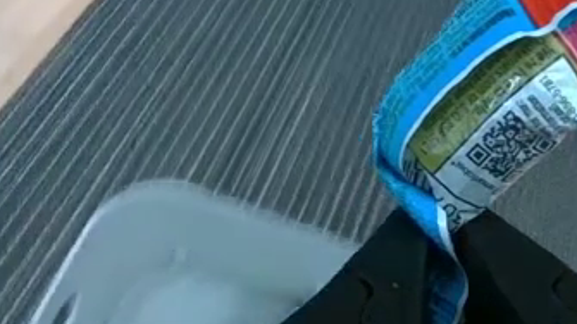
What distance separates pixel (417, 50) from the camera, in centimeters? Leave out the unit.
34.3
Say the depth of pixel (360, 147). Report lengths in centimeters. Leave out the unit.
30.6
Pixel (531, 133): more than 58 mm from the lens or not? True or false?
True
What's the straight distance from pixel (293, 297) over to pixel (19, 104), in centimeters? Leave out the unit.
15.7
